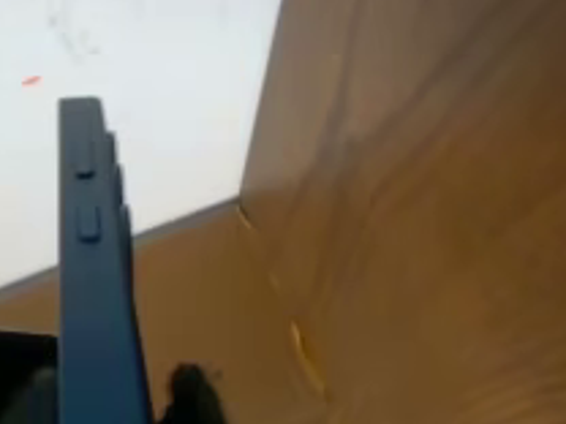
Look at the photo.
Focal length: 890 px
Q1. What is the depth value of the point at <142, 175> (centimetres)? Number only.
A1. 72.6

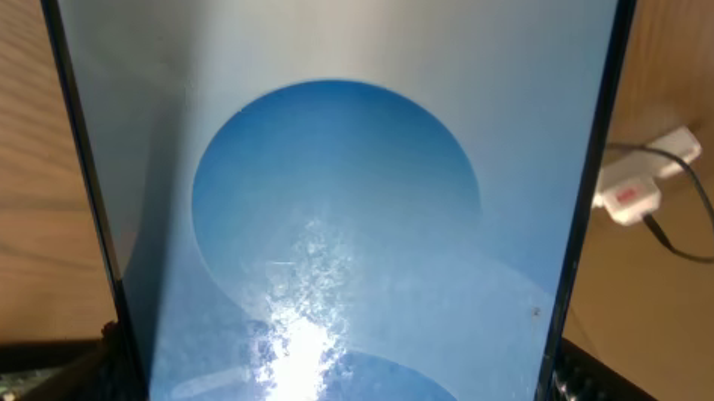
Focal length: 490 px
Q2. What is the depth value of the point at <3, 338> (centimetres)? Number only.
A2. 33.4

